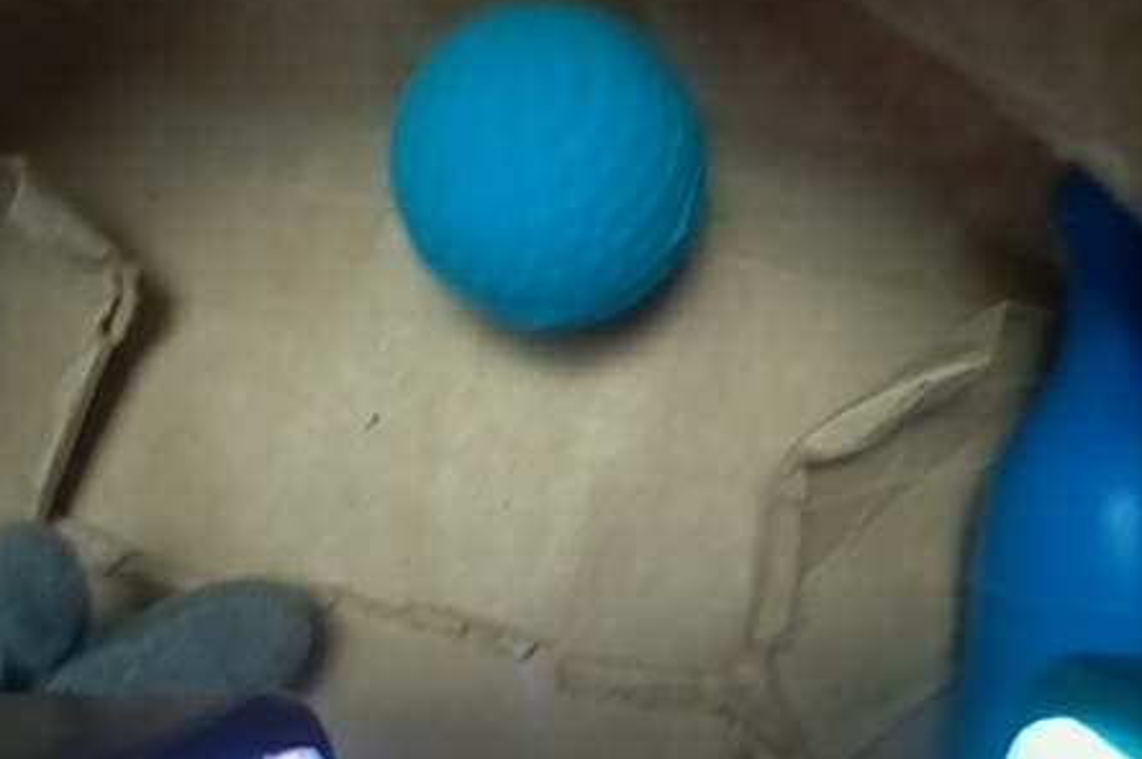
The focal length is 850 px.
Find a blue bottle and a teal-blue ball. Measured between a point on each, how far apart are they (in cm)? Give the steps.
Blue bottle: pixel (1107, 537), depth ≈ 10.3 cm
Teal-blue ball: pixel (550, 144), depth ≈ 9.9 cm
Offset across the image ≈ 8.3 cm
Depth offset = 10.3 - 9.9 = 0.4 cm
Distance = sqrt(offset across the image^2 + depth offset^2) = sqrt(8.3^2 + 0.4^2) = 8.3 cm
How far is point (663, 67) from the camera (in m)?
0.107
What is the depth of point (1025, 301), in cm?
13.4
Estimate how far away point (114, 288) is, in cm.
12.3
